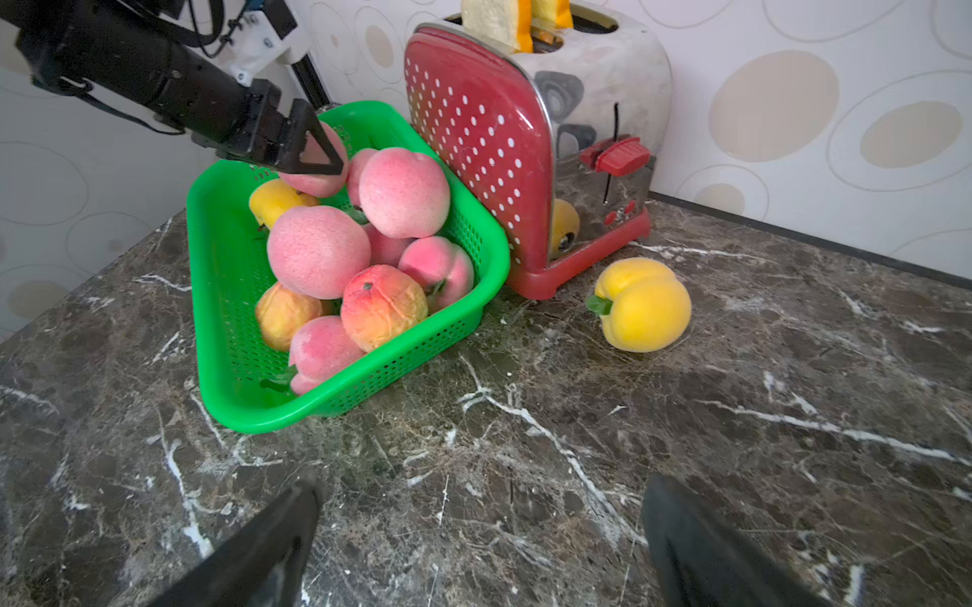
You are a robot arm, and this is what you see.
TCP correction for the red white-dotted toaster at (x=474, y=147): left by 1 centimeter / up by 7 centimeters
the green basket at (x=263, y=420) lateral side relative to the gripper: left
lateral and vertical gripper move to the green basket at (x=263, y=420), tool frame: left by 16 centimeters / down by 9 centimeters
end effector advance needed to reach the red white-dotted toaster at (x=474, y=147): 26 centimeters
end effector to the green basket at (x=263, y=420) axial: 11 centimeters
